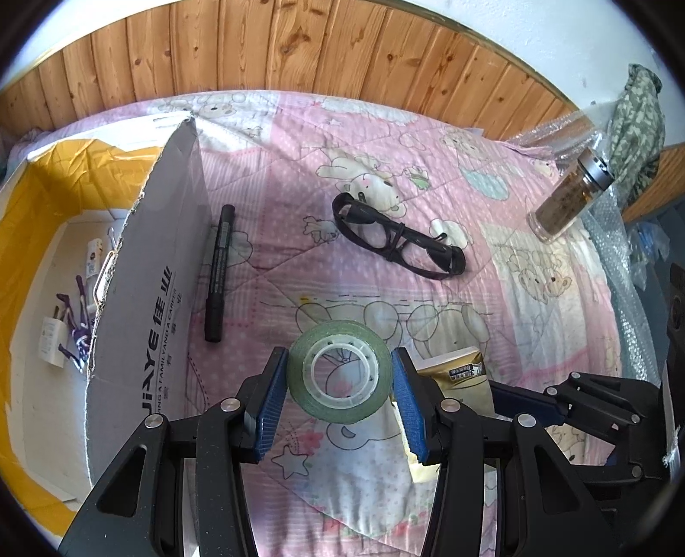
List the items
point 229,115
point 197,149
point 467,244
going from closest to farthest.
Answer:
1. point 197,149
2. point 467,244
3. point 229,115

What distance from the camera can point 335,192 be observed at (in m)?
0.29

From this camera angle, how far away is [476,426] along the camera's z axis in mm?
64

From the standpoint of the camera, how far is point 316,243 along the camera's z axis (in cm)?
25.3

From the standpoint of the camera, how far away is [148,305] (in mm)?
109

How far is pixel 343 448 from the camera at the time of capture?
0.17m

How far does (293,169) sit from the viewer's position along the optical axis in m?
0.29

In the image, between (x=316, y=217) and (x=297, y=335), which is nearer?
(x=297, y=335)

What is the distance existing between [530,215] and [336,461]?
1.554ft

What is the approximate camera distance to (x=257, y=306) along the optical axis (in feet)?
0.69

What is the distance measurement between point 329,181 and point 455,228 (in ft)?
0.54

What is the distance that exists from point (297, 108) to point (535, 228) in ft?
1.48

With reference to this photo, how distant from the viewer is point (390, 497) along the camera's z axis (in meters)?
0.15

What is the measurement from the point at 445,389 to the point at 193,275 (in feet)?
0.63

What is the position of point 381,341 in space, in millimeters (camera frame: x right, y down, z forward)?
(18, 29, 120)

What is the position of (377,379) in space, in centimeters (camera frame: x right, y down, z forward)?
(1.6, 4.5, 11.2)

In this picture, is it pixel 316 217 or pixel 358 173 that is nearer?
pixel 316 217

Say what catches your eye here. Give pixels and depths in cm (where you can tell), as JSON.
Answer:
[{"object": "white charger", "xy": [50, 343]}, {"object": "open cardboard box", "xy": [143, 310], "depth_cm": 10.3}, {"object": "glass bottle", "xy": [570, 198]}, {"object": "black marker", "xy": [219, 273], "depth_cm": 20.7}, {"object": "wooden wall panel", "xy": [299, 46]}]
